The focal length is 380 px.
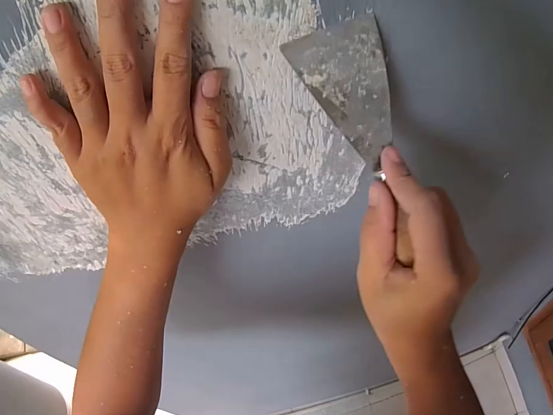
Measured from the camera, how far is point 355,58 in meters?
0.206

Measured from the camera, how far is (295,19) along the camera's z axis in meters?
0.192

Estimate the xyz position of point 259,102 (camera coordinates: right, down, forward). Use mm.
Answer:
(-9, -65, 230)

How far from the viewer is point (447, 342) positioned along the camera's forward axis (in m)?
0.247

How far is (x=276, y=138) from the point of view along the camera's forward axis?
0.257m

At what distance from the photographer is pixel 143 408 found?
292 mm

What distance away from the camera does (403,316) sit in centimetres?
21.6

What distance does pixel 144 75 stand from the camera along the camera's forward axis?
0.181 metres

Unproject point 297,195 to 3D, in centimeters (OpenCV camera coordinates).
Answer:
(1.7, -1.0, 30.8)

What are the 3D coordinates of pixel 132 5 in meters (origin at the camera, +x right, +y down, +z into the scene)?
(-0.065, -0.101, 0.155)

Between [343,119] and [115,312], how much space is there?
0.205 metres

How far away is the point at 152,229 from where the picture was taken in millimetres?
227

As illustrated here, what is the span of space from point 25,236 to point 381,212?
26.2cm

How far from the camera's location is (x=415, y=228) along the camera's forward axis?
0.656ft
